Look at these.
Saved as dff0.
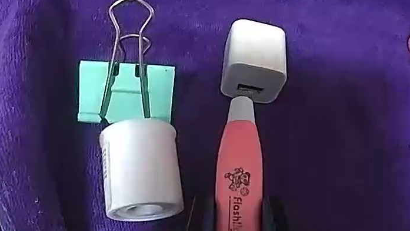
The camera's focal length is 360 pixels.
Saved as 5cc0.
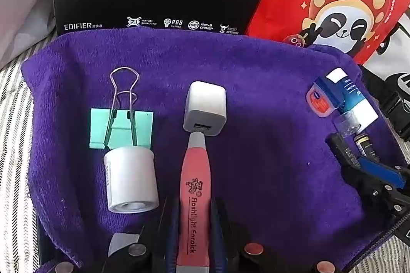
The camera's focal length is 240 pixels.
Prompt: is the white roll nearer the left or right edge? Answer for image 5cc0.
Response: left

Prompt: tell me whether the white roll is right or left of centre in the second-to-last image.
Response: left

